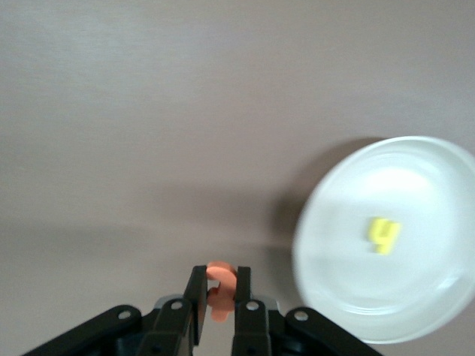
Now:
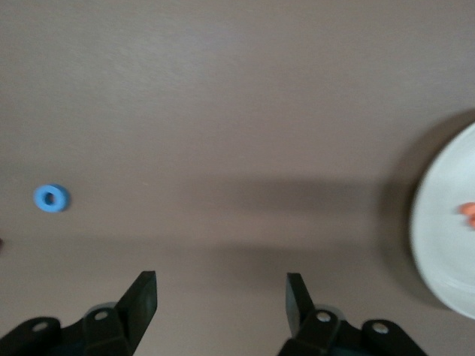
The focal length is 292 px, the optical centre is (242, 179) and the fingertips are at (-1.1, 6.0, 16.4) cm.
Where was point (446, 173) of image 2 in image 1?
[334, 195]
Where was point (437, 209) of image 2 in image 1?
[325, 229]
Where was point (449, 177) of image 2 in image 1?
[337, 200]
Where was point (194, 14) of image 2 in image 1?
out of view
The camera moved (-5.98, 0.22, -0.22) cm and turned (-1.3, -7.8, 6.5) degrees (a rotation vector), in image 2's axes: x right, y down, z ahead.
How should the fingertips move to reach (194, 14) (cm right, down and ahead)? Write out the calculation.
In image 1: out of view, so can't triangulate
Depth by eye: about 23.5 cm
Right of the camera = (x - centre x) * depth / focal length = (194 - 242) * 23.5 / 292 = -3.9 cm
Down from the camera = (y - centre y) * depth / focal length = (14 - 179) * 23.5 / 292 = -13.3 cm
Offset = (right, down, depth) - fingertips = (-3.9, -13.3, 23.5) - (-1.1, 6.0, 16.4) = (-2.8, -19.3, 7.1) cm
Between the fingers? no
